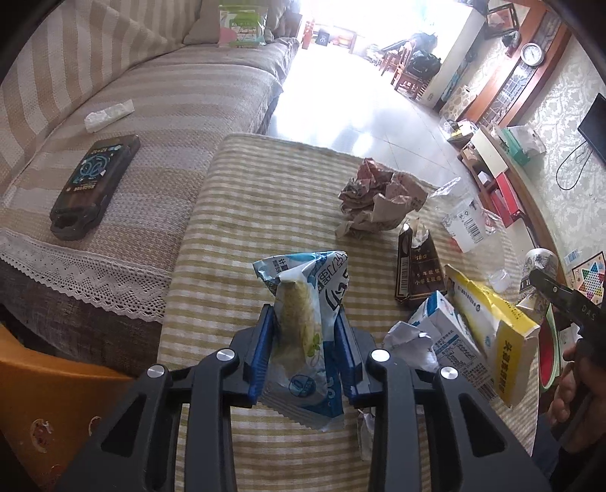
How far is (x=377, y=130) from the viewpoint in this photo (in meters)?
1.313

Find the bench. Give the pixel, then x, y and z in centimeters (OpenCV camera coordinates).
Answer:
[265, 196], at (-3.6, -5.7, 21.8)

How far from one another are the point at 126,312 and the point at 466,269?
1.318 feet

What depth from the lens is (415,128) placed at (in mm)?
1573

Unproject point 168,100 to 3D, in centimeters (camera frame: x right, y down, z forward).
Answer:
(-30.3, -34.7, 37.1)

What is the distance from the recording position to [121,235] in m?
0.212

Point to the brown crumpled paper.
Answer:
(379, 200)

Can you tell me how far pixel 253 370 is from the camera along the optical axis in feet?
0.233

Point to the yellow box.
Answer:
(500,333)

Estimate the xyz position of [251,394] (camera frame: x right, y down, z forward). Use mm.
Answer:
(-17, 44, 63)

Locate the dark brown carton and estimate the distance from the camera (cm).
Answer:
[416,268], 20.5 cm

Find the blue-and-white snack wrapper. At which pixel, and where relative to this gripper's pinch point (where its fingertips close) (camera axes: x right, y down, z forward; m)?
[303, 302], offset (0.000, -0.013, -0.027)

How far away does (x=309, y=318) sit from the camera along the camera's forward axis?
0.101 meters

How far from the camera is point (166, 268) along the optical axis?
216mm

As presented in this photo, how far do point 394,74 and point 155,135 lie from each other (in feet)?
10.065

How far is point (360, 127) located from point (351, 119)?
96mm

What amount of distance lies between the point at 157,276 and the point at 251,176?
0.144 metres

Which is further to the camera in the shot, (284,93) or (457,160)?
(457,160)

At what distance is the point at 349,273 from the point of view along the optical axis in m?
0.202

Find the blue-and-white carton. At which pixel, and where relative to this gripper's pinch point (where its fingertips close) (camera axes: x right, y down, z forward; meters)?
[451, 337], offset (0.109, 0.026, 0.008)

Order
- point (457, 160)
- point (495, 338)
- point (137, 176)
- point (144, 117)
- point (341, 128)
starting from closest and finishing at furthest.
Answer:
point (495, 338), point (137, 176), point (144, 117), point (341, 128), point (457, 160)

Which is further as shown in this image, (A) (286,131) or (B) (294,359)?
(A) (286,131)

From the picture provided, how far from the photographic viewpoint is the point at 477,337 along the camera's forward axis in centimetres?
13.7
